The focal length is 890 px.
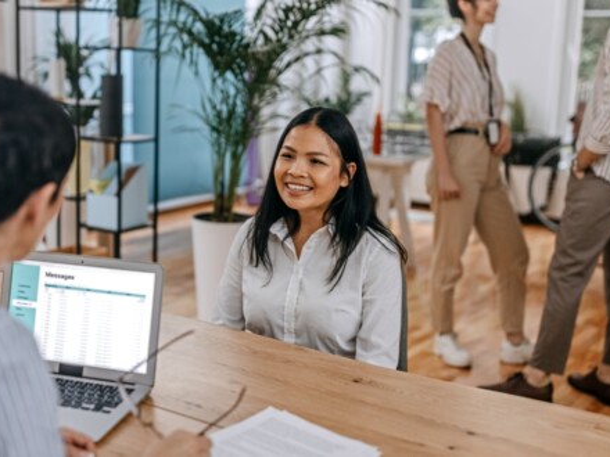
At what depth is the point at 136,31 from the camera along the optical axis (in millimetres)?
4403

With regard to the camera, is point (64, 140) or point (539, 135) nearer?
point (64, 140)

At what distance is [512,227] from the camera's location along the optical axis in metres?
3.77

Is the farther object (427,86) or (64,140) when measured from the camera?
(427,86)

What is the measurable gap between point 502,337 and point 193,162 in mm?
3970

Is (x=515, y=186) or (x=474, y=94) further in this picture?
(x=515, y=186)

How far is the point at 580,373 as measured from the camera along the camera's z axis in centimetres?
366

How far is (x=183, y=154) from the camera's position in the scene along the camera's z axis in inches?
291

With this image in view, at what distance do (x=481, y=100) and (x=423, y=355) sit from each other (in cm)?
111

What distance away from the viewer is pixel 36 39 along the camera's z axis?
5.99m

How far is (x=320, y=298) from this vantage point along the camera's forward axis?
6.60 feet

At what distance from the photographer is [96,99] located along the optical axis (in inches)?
190

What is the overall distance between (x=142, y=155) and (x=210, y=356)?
5.29m

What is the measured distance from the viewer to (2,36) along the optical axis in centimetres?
516

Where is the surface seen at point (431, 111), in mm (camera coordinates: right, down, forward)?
(516, -477, 3655)

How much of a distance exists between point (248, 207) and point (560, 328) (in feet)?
15.0

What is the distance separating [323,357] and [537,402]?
42 cm

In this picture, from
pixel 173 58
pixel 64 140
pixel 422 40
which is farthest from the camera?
pixel 422 40

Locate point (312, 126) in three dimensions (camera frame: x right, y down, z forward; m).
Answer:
(0.02, -0.24, 2.11)

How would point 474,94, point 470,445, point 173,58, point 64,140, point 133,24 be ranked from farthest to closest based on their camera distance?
point 173,58
point 133,24
point 474,94
point 470,445
point 64,140

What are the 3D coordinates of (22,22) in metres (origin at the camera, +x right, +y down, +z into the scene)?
(-1.81, -1.32, 5.69)

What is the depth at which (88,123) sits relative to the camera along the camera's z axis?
4982 millimetres

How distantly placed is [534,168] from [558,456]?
19.6 ft
